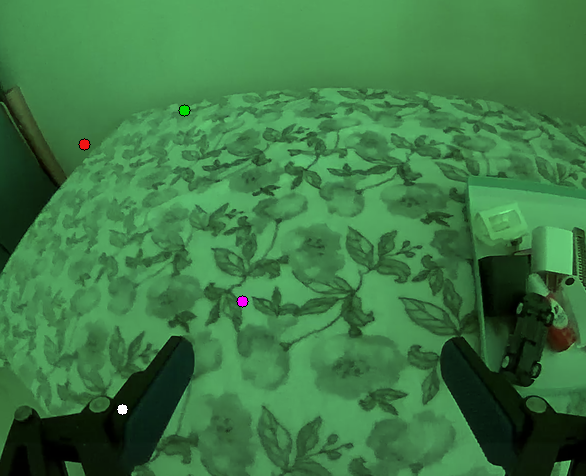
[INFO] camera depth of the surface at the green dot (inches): 26.4
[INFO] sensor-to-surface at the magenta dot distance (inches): 11.8
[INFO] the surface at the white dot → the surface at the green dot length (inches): 28.9
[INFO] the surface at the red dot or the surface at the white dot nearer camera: surface at the white dot
